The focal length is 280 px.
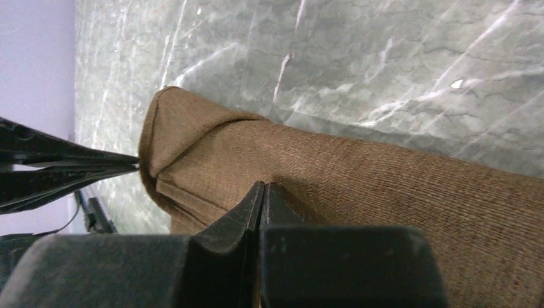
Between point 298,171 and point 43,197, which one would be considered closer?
point 298,171

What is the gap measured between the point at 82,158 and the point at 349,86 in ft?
0.573

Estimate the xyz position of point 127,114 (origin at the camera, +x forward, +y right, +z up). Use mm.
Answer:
(334, -181, 46)

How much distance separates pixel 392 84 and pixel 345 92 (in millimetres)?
22

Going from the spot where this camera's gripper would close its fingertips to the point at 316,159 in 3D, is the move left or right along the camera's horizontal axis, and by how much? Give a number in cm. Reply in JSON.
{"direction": "right", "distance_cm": 2.3}

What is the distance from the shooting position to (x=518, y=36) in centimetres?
8.7

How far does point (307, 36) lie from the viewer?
0.467ft

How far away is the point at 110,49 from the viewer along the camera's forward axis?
1.178 ft

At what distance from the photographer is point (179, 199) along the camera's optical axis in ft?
0.684

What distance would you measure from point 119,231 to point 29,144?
28.5 cm

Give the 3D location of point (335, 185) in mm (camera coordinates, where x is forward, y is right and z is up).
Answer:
(117, 24, -14)

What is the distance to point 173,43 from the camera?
9.48 inches

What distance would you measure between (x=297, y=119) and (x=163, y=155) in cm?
11.6

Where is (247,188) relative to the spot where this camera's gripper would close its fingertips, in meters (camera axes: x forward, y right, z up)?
(0.015, -0.011, -0.002)

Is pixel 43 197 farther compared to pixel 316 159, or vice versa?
pixel 43 197

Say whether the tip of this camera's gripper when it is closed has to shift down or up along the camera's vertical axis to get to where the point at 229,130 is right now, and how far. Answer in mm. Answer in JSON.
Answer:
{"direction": "up", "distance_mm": 32}

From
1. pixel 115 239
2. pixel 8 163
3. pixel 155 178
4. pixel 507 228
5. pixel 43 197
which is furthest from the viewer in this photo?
pixel 155 178

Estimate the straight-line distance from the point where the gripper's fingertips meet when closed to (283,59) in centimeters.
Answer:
7.1

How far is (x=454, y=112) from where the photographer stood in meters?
0.100

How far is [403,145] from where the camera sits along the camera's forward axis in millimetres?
114

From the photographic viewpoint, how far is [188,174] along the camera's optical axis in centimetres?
20.2

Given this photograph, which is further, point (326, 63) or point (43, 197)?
point (43, 197)

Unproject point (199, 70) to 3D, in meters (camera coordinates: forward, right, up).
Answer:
(0.215, -0.060, 0.063)

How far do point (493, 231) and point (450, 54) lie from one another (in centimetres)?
6.1

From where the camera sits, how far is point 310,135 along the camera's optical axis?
133 millimetres

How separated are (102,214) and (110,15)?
298mm

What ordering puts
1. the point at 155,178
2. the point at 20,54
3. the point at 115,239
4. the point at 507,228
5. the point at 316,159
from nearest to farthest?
the point at 115,239
the point at 507,228
the point at 316,159
the point at 155,178
the point at 20,54
